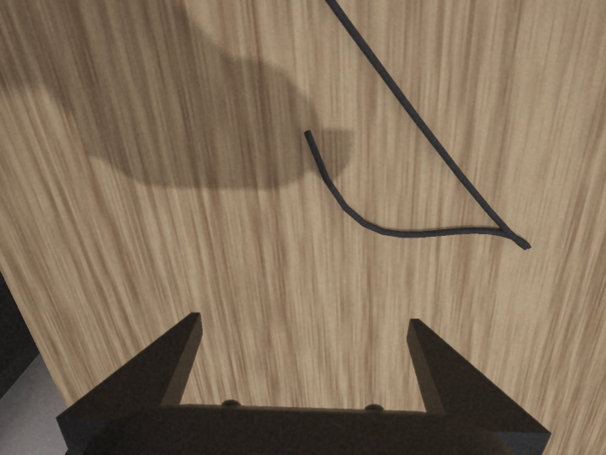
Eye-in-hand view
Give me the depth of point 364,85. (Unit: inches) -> Roughly 7.9 in.
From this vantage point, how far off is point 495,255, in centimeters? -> Roughly 24.5 cm.
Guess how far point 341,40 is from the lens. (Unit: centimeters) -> Roughly 19.3 cm.
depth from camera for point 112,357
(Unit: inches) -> Roughly 11.4 in.
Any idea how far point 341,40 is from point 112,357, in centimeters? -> Roughly 26.3 cm.
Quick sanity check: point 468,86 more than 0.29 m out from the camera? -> No.
